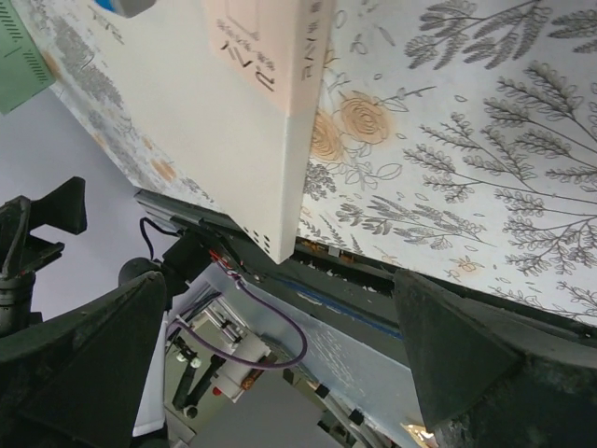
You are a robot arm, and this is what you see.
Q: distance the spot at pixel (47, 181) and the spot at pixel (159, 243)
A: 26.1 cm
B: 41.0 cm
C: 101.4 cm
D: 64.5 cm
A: A
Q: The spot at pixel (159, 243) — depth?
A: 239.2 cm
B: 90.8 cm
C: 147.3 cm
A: B
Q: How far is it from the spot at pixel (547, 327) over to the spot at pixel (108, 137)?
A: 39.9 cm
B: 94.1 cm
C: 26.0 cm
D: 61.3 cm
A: D
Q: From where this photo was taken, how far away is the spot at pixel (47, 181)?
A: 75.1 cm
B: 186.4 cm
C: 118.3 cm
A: A
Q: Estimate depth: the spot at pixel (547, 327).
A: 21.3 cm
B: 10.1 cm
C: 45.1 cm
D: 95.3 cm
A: A
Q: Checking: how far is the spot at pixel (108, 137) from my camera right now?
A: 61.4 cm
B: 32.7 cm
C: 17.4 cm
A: A
